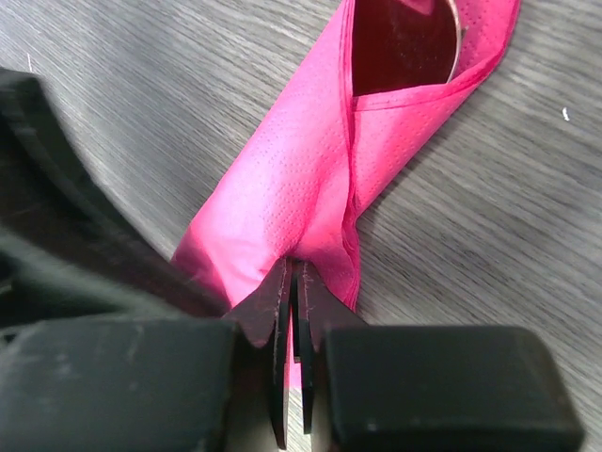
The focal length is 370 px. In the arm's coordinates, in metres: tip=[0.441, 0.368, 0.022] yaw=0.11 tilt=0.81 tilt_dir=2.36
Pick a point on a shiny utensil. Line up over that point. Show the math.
Shiny utensil: pixel (404, 38)
Spot straight below the gripper: (302, 265)
Error right in the picture ≈ 0.039 m
Error up in the picture ≈ 0.081 m
Picture right, in the arm's axes = (cos(yaw), sin(yaw)) = (cos(0.11), sin(0.11)) = (0.994, 0.110)
Picture up, in the arm's axes = (-sin(yaw), cos(yaw)) = (-0.110, 0.994)
Move = error right * picture right + error up * picture up = 0.039 * (0.994, 0.110) + 0.081 * (-0.110, 0.994) = (0.030, 0.085) m
New position = tip + move = (0.441, 0.368) + (0.030, 0.085) = (0.471, 0.453) m
Distance to move = sqrt(0.030^2 + 0.085^2) = 0.090 m
Lined up already (within 0.02 m)? 0.090 >= 0.02, so no
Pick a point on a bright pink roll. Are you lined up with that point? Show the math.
Bright pink roll: pixel (292, 179)
Spot straight below the gripper: (302, 265)
Error right in the picture ≈ 0.009 m (measured in the arm's xy plane; from this camera angle, the point appears left of the landing spot)
Error up in the picture ≈ 0.039 m
Picture right, in the arm's axes = (cos(yaw), sin(yaw)) = (cos(0.11), sin(0.11)) = (0.994, 0.110)
Picture up, in the arm's axes = (-sin(yaw), cos(yaw)) = (-0.110, 0.994)
Move = error right * picture right + error up * picture up = 0.009 * (0.994, 0.110) + 0.039 * (-0.110, 0.994) = (0.005, 0.040) m
New position = tip + move = (0.441, 0.368) + (0.005, 0.040) = (0.446, 0.408) m
Distance to move = sqrt(0.005^2 + 0.040^2) = 0.040 m
Lined up (within 0.02 m)? 0.040 >= 0.02, so no
